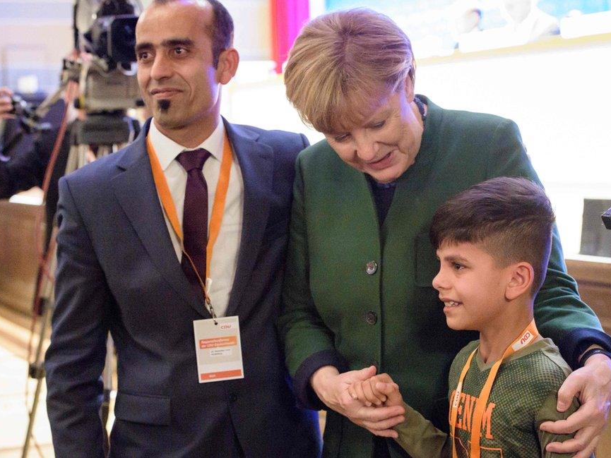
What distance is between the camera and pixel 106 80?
2557 mm

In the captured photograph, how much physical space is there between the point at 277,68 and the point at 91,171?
8.32 ft

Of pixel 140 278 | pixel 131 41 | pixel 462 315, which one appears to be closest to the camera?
pixel 462 315

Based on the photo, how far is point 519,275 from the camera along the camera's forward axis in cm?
137

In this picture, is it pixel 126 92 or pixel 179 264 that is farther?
pixel 126 92

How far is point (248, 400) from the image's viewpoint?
1.72 m

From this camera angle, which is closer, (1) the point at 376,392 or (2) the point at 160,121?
(1) the point at 376,392

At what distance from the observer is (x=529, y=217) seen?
54.3 inches

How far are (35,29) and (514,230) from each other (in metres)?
8.29

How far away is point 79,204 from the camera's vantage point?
67.9 inches

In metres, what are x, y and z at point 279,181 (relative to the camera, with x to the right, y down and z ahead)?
(-0.06, -0.11, 1.83)

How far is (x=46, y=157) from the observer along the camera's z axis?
3.68 metres

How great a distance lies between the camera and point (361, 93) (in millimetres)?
1406

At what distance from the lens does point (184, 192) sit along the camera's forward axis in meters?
1.78

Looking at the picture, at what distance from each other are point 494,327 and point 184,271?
0.67 meters

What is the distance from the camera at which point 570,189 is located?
2.49 meters

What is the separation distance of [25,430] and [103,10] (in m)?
2.46

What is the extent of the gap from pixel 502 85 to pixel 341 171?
127 cm

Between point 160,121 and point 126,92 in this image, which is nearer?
point 160,121

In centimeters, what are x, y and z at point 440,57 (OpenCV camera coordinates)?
(48, -61, 290)

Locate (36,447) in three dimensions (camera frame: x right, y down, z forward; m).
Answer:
(-1.26, 1.02, 3.81)

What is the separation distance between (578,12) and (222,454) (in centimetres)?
164

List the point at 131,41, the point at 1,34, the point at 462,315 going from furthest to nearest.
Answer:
the point at 1,34 > the point at 131,41 > the point at 462,315
